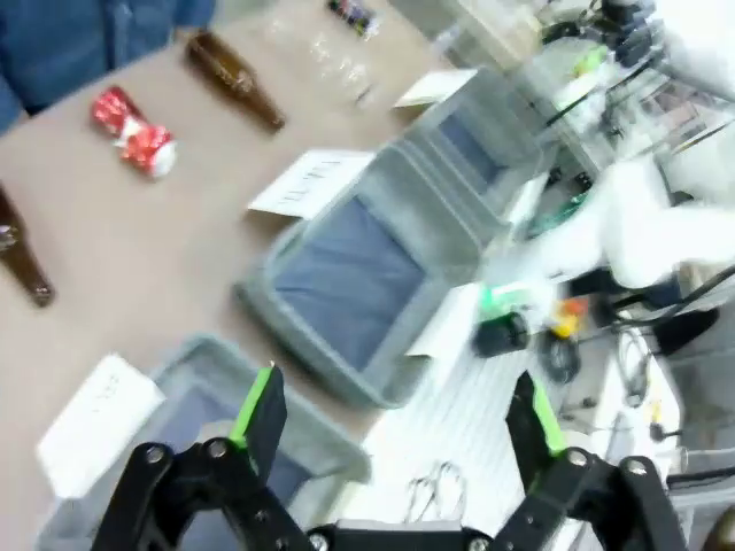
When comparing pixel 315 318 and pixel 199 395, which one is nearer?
pixel 199 395

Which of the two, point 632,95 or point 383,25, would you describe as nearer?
point 383,25

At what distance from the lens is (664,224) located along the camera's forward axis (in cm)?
58.9

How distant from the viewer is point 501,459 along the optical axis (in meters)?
0.798

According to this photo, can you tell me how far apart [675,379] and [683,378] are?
0.073 m

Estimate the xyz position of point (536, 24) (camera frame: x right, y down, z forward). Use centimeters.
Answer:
(87.9, -133.8, 175.6)

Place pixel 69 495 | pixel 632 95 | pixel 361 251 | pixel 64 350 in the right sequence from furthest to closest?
pixel 632 95, pixel 361 251, pixel 64 350, pixel 69 495

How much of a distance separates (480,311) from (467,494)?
1.260 feet

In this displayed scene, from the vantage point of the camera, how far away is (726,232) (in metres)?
0.526

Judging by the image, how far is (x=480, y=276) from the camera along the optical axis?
0.563 metres

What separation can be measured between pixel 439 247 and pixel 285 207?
260 mm

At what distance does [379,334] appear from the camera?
21.56 inches

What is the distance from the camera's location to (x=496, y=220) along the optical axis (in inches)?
24.18

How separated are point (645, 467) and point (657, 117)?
2622mm

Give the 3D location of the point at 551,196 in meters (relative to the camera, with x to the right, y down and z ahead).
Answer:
(0.870, -0.401, 1.817)

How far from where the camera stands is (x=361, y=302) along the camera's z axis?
55.0 centimetres

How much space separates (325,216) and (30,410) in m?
0.432

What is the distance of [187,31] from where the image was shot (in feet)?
1.848

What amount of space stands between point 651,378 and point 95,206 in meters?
1.414

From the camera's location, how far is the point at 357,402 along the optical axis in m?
0.449

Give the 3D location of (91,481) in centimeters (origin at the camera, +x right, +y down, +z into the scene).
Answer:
(-23.7, 17.1, 27.1)

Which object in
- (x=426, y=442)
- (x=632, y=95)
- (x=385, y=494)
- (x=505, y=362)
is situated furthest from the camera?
(x=632, y=95)

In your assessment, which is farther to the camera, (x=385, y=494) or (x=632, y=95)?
(x=632, y=95)
